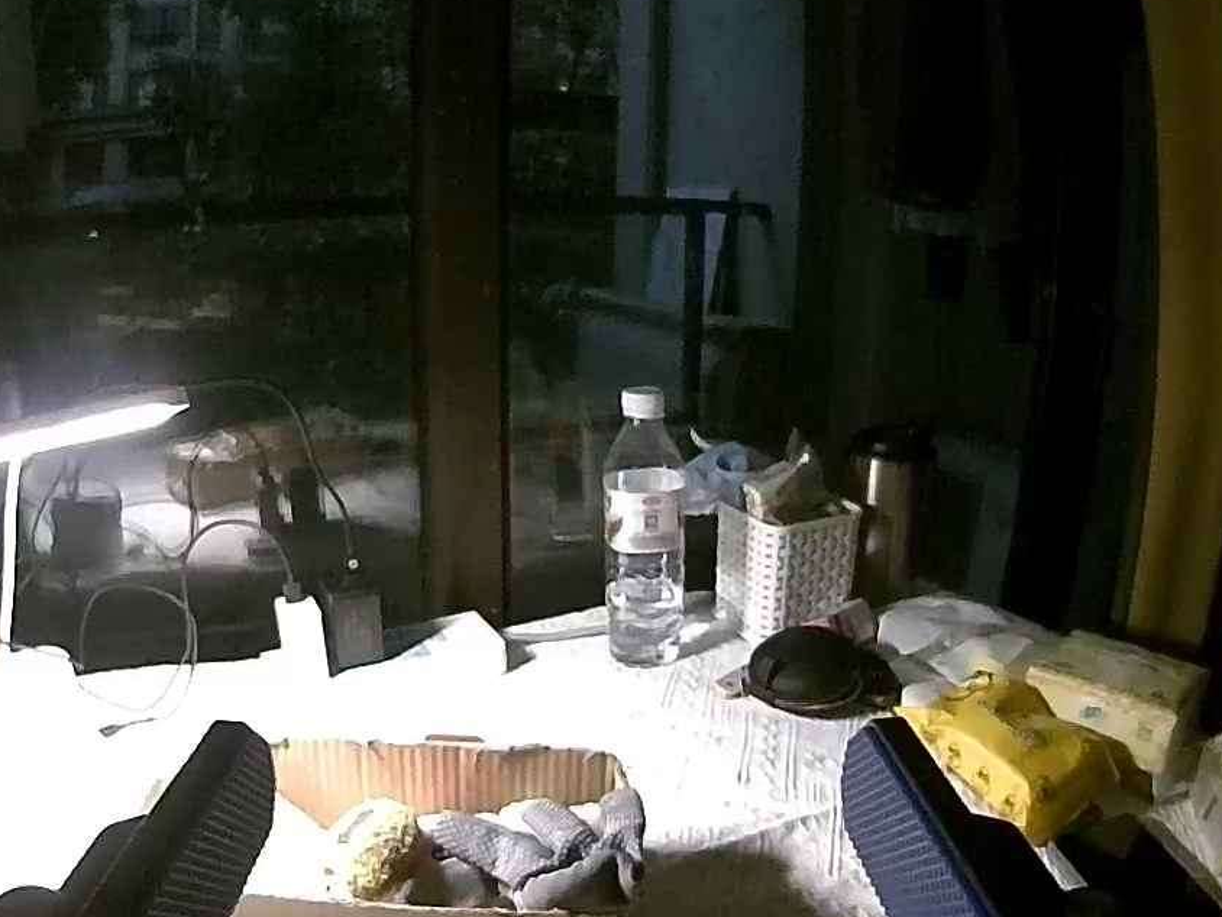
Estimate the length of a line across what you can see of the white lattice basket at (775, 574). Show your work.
Actual span ≈ 12.1 cm
Edge pixels: (717, 570), (853, 570)
Span in the image = 853 − 717 = 136 px
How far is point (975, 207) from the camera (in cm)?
98.6
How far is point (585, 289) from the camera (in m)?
0.805
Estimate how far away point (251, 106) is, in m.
0.684
